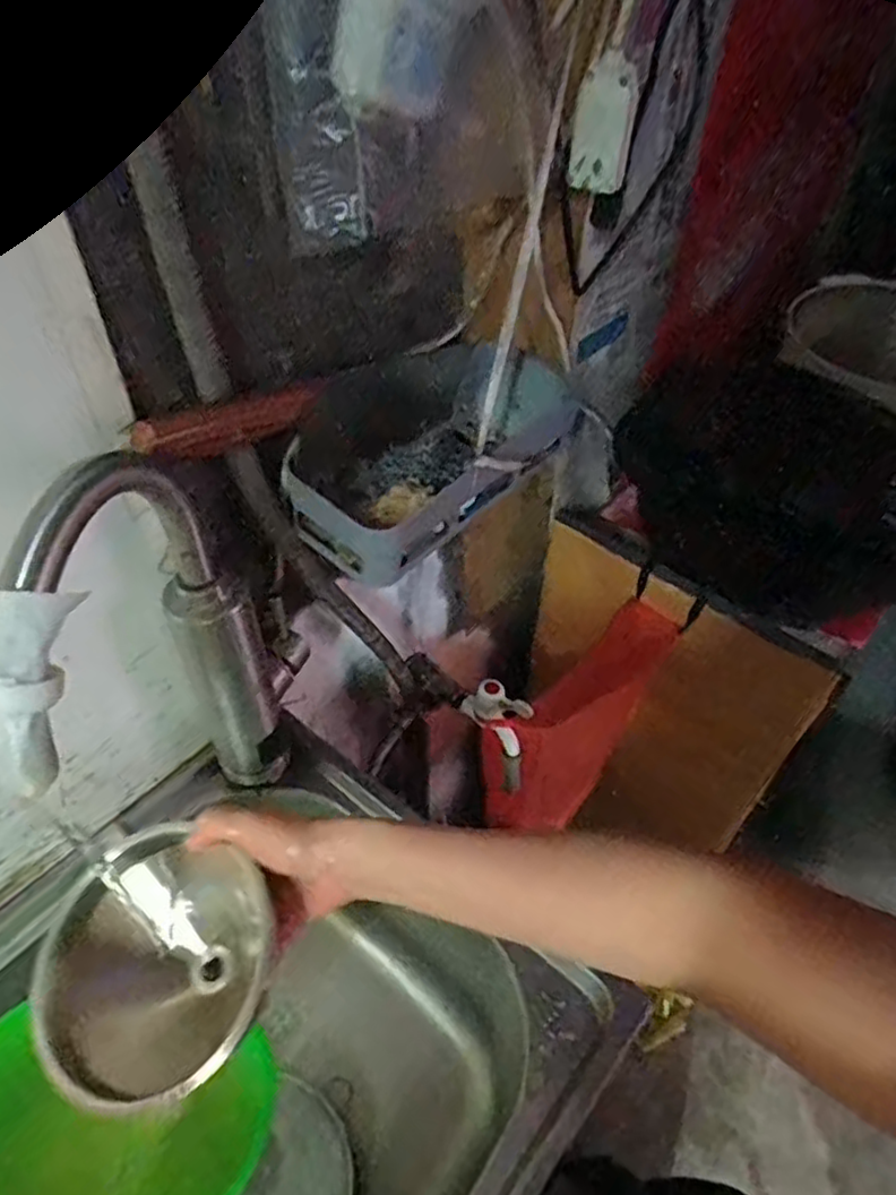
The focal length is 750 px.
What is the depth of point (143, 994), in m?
0.40
